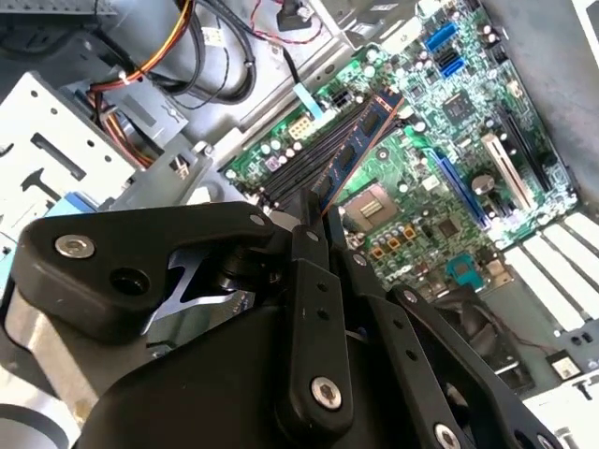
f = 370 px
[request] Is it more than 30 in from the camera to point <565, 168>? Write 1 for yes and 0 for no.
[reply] 0
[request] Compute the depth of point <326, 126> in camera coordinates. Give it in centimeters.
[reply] About 31.8 cm from the camera.
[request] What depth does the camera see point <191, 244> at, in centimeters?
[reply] Point <191, 244> sits about 8.8 cm away.
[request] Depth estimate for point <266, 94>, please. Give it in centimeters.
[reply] 32.0 cm, roughly.
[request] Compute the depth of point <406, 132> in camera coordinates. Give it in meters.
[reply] I'd estimate 0.321 m.
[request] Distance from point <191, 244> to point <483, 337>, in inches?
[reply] It's about 11.1 in.
